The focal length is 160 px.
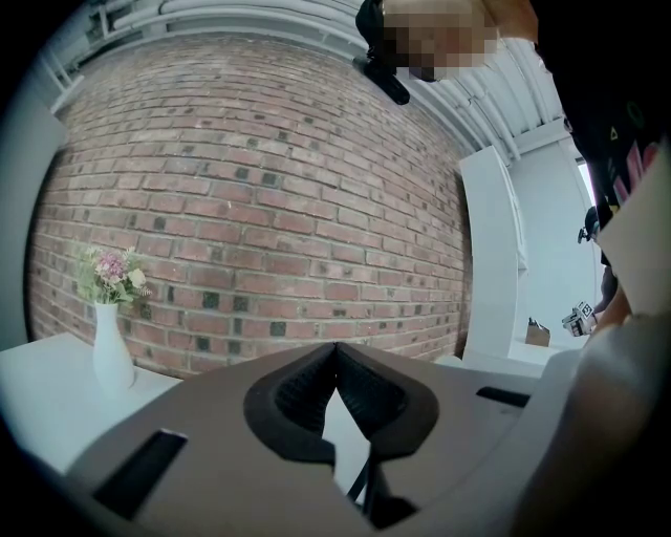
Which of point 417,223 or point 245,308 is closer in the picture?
point 245,308

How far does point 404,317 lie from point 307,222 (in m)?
0.51

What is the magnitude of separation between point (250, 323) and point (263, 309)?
53mm

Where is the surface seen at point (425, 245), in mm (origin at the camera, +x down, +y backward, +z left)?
(-92, -675, -411)

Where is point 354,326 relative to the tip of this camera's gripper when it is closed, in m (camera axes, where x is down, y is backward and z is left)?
(0.149, -0.392, -0.054)

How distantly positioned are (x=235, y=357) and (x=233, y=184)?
0.48 metres

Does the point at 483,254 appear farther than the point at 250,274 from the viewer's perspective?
Yes

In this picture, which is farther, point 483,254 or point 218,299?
point 483,254

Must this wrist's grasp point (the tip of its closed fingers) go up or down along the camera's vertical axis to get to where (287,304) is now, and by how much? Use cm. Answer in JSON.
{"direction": "down", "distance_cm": 5.5}

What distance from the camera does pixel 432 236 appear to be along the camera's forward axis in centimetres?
70.4

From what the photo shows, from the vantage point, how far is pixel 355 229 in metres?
0.53

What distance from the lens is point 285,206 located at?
434 mm

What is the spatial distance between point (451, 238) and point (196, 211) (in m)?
1.13

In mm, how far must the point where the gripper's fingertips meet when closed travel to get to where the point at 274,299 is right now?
349

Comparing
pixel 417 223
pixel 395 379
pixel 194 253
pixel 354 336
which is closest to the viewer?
pixel 395 379

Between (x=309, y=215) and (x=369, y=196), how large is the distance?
0.25 metres

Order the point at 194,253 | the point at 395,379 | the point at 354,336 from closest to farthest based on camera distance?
the point at 395,379, the point at 194,253, the point at 354,336

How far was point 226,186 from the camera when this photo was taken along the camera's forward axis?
36.9cm

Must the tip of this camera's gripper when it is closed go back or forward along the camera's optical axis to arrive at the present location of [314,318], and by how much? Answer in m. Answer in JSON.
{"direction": "forward", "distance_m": 0.339}

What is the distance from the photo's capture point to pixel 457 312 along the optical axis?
78.3 centimetres

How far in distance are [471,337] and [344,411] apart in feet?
2.78

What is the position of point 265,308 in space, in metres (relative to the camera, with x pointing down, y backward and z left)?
(0.117, -0.398, 0.190)

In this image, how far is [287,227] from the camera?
43.4 centimetres

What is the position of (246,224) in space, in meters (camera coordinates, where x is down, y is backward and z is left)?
(-0.111, -0.391, 0.243)

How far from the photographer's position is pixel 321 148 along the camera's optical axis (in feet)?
1.61

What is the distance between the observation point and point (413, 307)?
620mm

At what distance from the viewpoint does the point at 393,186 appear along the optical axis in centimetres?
61.8
